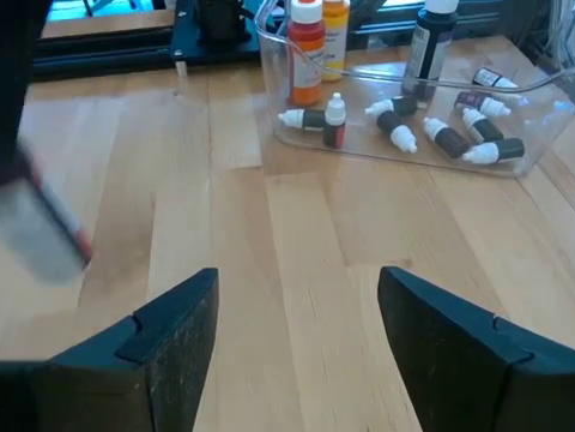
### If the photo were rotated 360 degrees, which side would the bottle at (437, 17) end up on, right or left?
Right

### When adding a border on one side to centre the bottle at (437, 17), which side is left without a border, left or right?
Left

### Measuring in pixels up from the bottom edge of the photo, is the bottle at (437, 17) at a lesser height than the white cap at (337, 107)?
No

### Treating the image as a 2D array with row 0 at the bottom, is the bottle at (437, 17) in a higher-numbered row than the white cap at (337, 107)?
Yes

